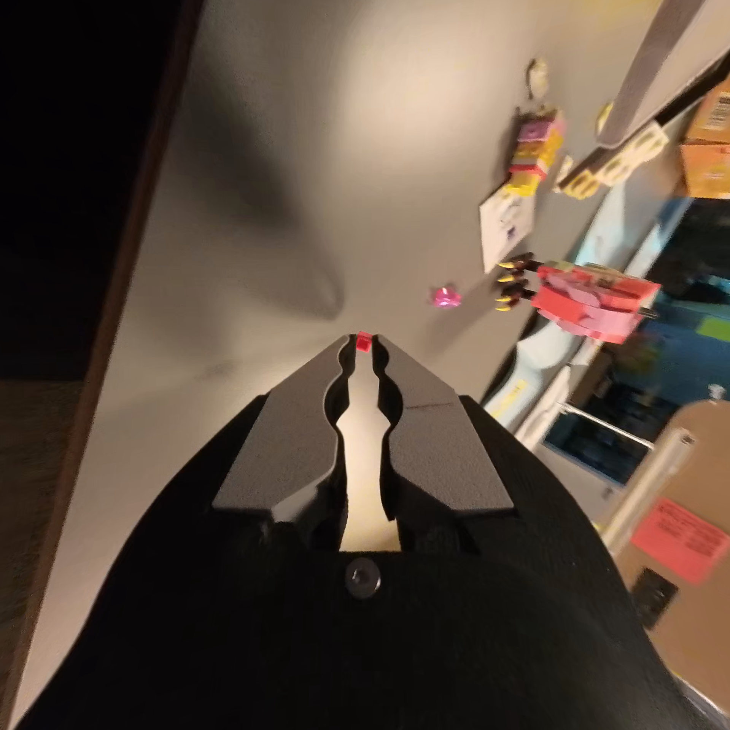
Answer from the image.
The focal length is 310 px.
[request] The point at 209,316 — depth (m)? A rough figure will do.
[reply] 0.11
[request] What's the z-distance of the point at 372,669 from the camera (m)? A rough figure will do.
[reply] 0.04
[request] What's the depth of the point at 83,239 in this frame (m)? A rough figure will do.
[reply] 0.10
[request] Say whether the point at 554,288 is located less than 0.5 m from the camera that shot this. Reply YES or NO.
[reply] YES
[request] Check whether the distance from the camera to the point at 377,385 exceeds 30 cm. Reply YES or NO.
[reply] NO
